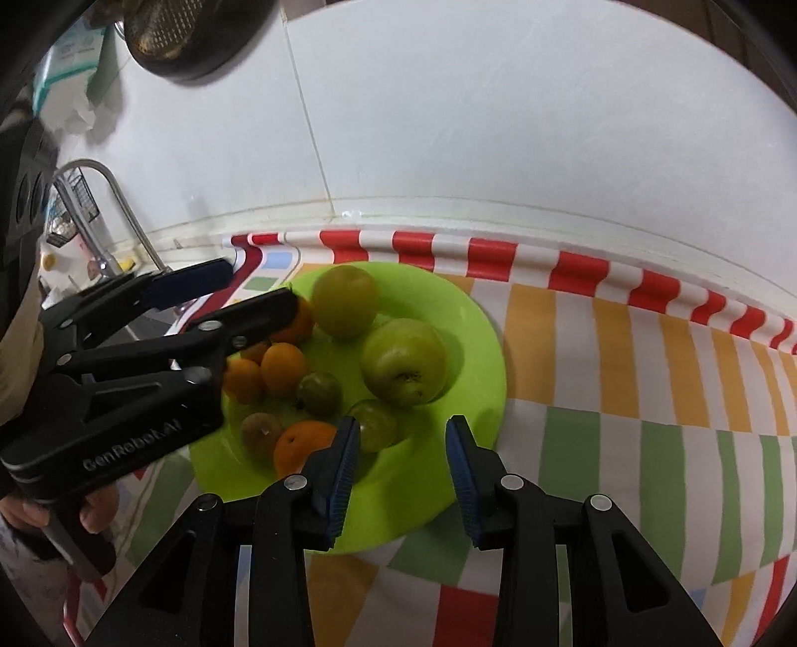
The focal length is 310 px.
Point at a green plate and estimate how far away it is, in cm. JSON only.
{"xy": [478, 319], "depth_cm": 19.7}
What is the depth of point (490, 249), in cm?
22.5
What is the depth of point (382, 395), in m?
0.165
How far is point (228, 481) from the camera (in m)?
0.148
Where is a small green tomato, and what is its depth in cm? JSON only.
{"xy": [374, 423], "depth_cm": 15.6}
